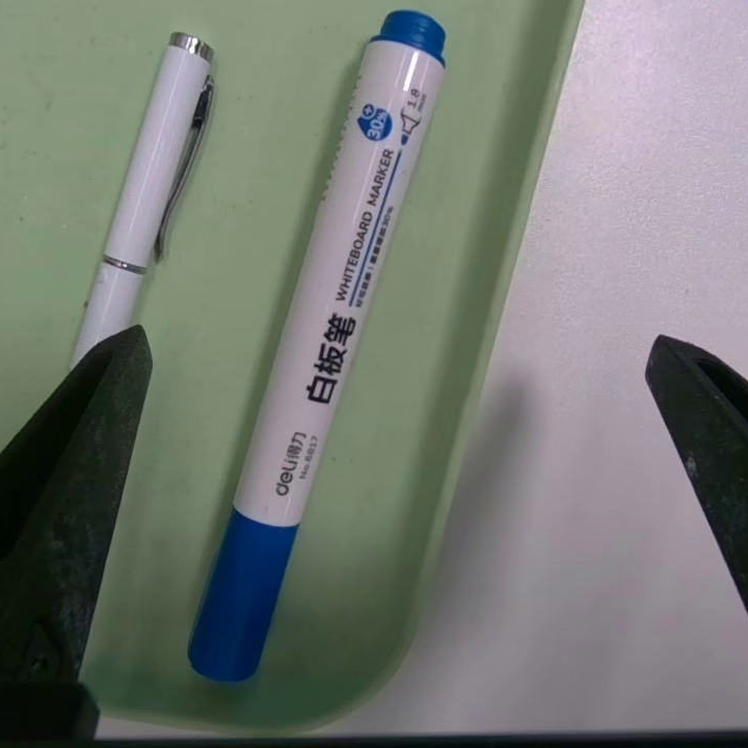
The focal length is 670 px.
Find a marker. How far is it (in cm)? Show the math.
Location: (341, 281)
Edges: (282, 335), (353, 357)
Size in pixels = sqrt((353 - 282)^2 + (357 - 335)^2) = 74 px
Physical size ≈ 1.5 cm
Depth = focal length * physical size / size in pixels = 670 * 1.5 / 74 = 13.6 cm
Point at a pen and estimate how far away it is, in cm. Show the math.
Location: (135, 187)
Edges: (119, 196), (171, 212)
Size in pixels = sqrt((171 - 119)^2 + (212 - 196)^2) = 54 px
Physical size ≈ 1.1 cm
Depth = focal length * physical size / size in pixels = 670 * 1.1 / 54 = 13.6 cm
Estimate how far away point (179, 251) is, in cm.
14.3
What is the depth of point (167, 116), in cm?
13.2
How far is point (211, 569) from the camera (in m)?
0.148
